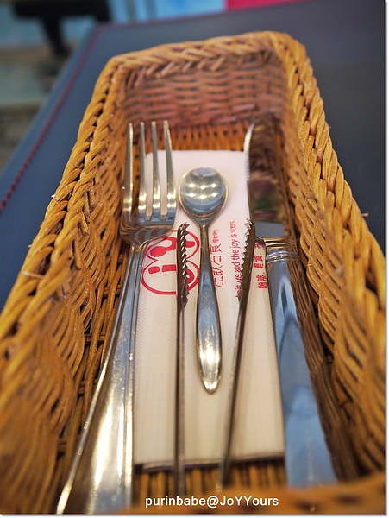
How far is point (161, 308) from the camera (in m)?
0.225
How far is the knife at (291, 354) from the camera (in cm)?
23.1
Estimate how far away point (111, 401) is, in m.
0.203
